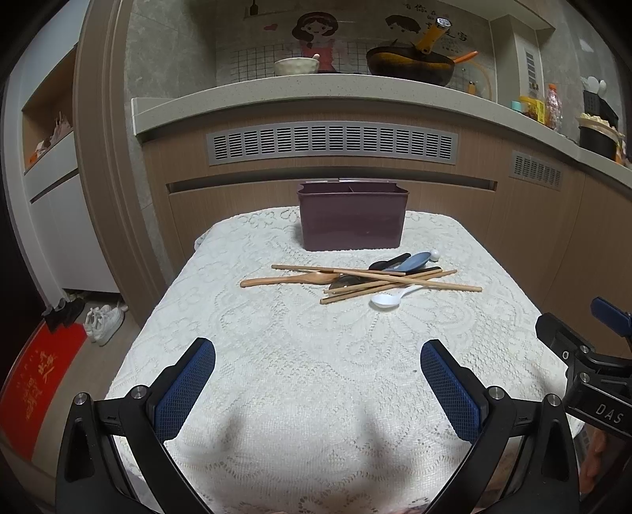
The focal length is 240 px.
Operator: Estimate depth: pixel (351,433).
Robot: 0.171 m
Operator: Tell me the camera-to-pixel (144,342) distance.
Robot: 0.249 m
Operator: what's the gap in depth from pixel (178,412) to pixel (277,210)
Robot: 0.490 m
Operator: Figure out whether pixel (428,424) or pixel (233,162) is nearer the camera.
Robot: pixel (428,424)
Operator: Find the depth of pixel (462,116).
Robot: 0.423 m
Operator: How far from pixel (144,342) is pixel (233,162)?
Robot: 0.430 m
